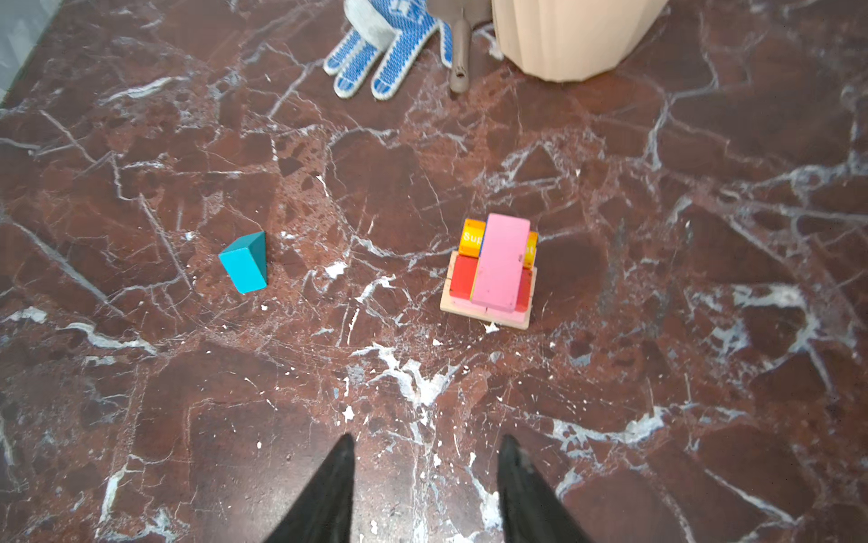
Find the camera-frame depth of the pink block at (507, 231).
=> roughly 21.3 cm
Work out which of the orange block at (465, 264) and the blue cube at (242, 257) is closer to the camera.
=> the orange block
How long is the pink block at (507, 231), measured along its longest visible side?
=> roughly 6.2 cm
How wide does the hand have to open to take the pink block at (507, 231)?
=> roughly 2.9 cm
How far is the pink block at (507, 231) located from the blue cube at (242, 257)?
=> roughly 24.3 cm
